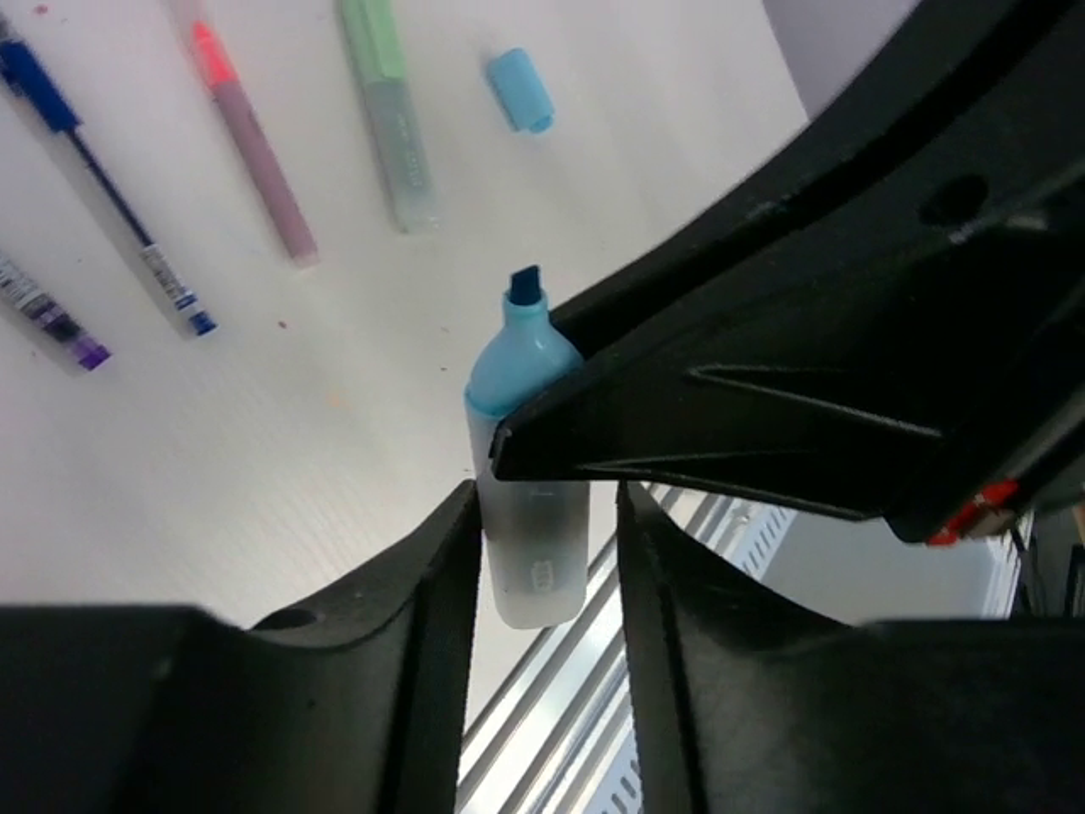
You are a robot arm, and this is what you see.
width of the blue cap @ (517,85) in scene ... 2.6 cm
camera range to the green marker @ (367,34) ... 31.7 cm
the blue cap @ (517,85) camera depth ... 37.2 cm
